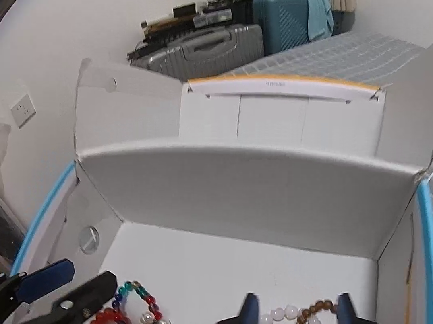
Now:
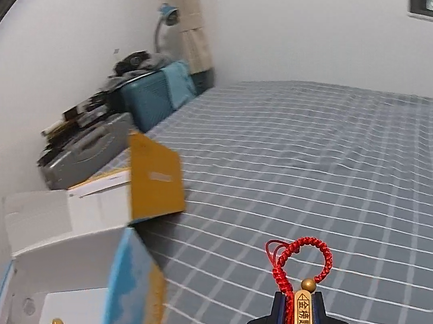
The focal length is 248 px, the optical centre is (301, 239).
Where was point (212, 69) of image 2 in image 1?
[354, 13]
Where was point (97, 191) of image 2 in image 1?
[238, 93]
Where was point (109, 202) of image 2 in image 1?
[255, 114]
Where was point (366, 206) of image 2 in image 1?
out of view
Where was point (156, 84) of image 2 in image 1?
[296, 6]
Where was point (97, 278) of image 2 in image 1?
[254, 228]
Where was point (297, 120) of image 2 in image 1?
out of view
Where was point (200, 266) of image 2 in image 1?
hidden
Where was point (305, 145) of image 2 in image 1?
out of view
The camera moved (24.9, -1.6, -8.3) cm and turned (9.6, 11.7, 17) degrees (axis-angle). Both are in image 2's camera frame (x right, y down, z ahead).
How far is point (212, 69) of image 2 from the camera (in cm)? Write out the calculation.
Match in image 1: (354, 13)
Lens distortion: too large to triangulate
Depth ≈ 105.1 cm
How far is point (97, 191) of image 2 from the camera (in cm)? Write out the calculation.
Match in image 1: (238, 93)
Lens distortion: too large to triangulate
Depth ≈ 42.6 cm
